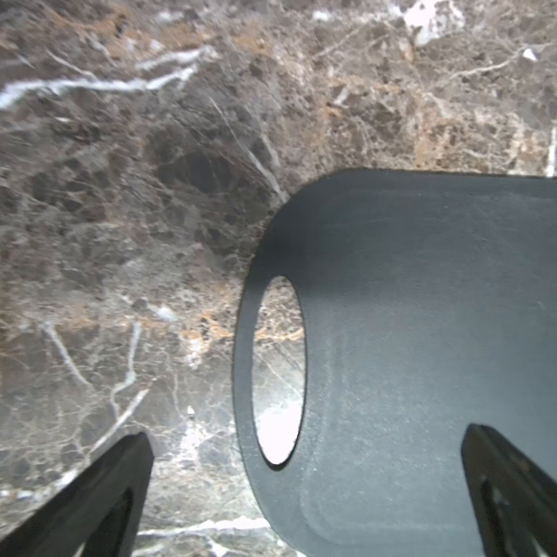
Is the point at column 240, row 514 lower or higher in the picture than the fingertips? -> lower
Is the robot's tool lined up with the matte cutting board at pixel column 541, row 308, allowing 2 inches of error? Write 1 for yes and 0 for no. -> 0
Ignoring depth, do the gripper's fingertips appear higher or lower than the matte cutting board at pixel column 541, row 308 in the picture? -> lower
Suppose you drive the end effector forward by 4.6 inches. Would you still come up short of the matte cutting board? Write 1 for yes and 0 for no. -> 0
